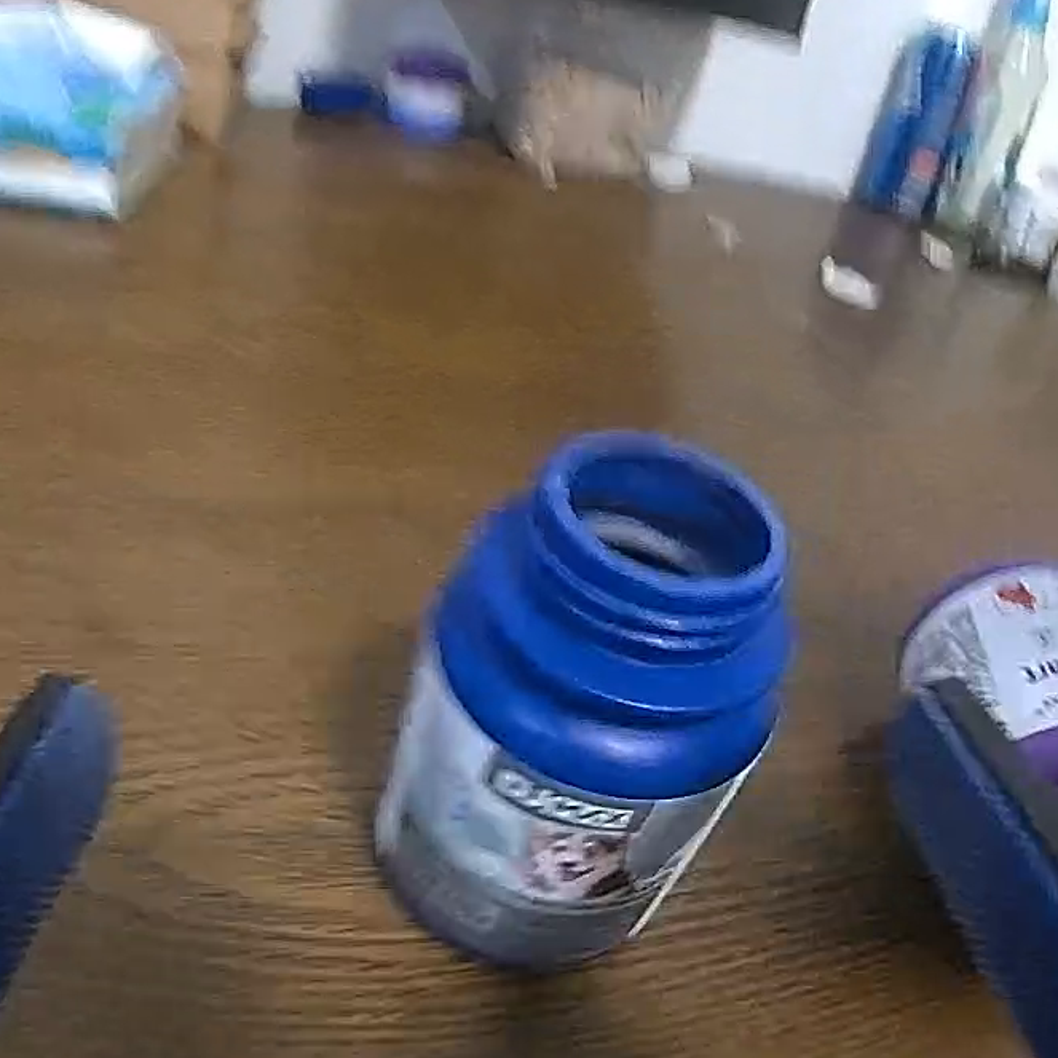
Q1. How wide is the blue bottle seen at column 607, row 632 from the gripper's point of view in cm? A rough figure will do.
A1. ~6 centimetres

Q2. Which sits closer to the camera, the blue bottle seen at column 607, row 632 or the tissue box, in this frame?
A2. the blue bottle

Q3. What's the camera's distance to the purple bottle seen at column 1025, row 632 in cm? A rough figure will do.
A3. ~21 centimetres

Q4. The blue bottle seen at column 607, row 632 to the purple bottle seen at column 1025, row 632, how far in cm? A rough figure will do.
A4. ~14 centimetres

